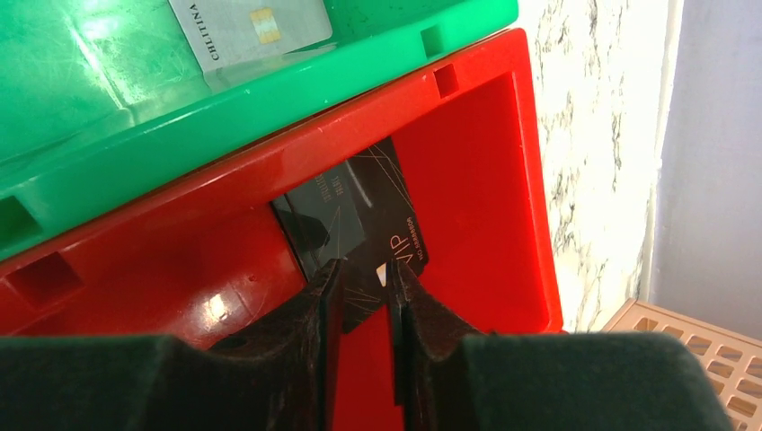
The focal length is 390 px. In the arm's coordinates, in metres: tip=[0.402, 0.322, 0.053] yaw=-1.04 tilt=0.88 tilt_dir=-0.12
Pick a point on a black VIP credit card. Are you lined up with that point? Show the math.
Black VIP credit card: at (348, 213)
Going straight down, the gripper lands at: (331, 249)
Gap right in the image ~ 0.008 m
Gap up in the image ~ 0.016 m
Image right, in the arm's axes = (cos(yaw), sin(yaw)) = (cos(-1.04), sin(-1.04)) = (0.506, -0.862)
Image up, in the arm's axes = (-sin(yaw), cos(yaw)) = (0.862, 0.506)
Move = gap right * image right + gap up * image up = 0.008 * (0.506, -0.862) + 0.016 * (0.862, 0.506) = (0.018, 0.001) m
New position = tip + move = (0.402, 0.322) + (0.018, 0.001) = (0.420, 0.323) m
Length of the move = sqrt(0.018**2 + 0.001**2) = 0.018 m
Lined up (within 0.02 m)? 0.018 < 0.02, so yes
